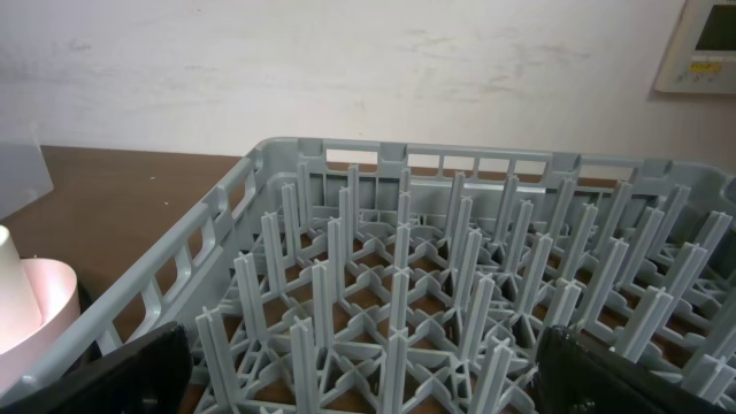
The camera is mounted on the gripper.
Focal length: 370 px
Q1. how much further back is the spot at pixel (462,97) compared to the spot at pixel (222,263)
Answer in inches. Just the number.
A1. 7.3

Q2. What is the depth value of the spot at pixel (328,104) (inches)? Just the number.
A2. 20.6

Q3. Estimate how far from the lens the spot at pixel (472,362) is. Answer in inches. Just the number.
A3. 10.3

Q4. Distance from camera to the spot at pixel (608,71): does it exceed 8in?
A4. Yes

